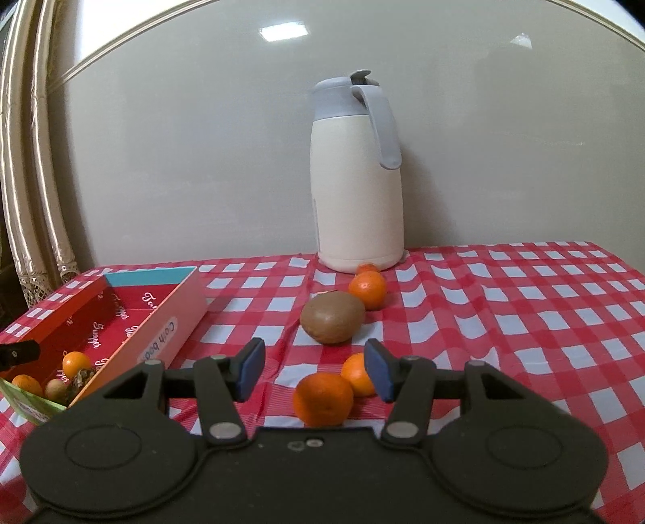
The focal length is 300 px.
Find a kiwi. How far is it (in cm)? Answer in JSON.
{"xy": [334, 315], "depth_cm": 25.9}
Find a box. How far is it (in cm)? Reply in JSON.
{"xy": [126, 319], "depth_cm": 34.8}
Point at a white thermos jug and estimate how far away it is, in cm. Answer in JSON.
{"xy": [354, 140], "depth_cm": 34.0}
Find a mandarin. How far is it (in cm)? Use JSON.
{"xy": [323, 397], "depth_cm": 17.2}
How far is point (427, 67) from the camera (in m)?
0.395
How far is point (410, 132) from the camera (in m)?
0.447
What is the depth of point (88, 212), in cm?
60.7
